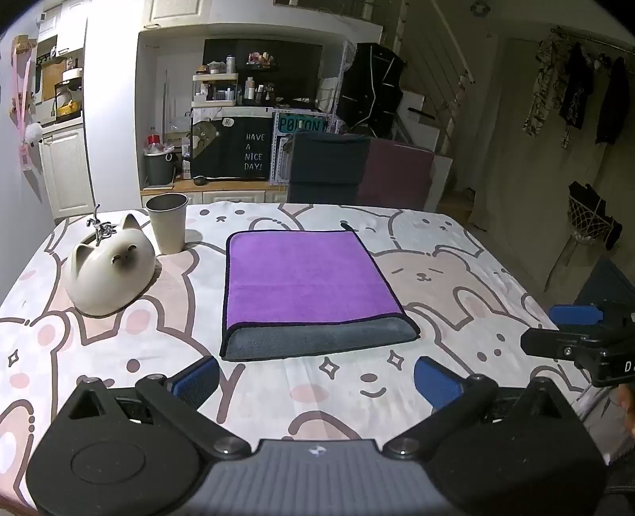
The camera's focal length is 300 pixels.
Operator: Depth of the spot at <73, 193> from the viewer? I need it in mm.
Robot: About 1713 mm
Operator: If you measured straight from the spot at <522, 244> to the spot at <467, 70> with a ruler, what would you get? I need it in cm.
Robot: About 170.6 cm
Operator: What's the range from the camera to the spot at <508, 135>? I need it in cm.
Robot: About 226.9 cm
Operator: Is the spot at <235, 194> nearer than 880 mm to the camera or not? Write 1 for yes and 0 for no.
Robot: 0
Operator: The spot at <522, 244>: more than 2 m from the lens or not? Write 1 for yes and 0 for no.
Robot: 1
